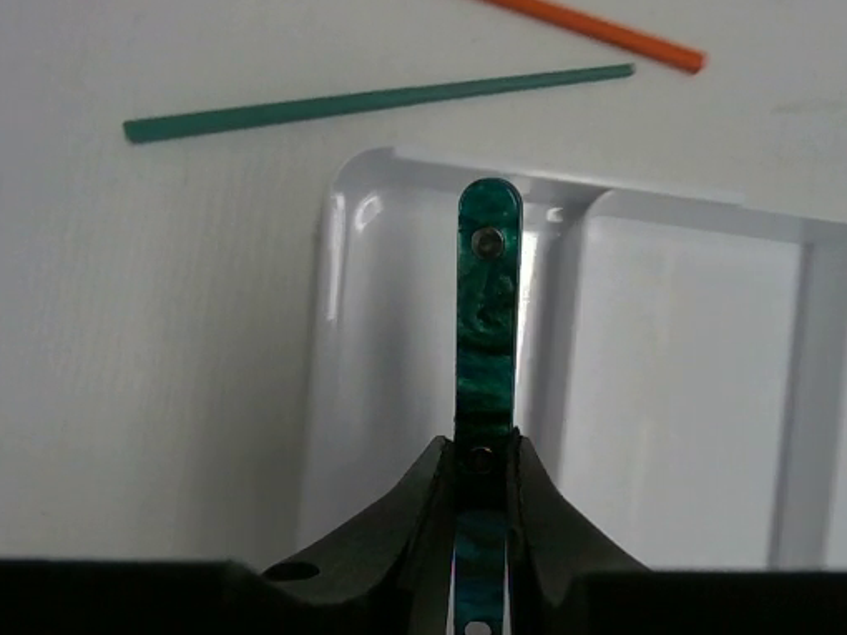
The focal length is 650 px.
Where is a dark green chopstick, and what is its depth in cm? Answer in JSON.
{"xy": [153, 128], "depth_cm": 23.3}
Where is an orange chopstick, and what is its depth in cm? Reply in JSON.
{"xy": [552, 12], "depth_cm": 24.8}
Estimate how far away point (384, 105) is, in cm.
24.3
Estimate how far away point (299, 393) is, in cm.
24.2
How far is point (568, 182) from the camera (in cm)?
21.2
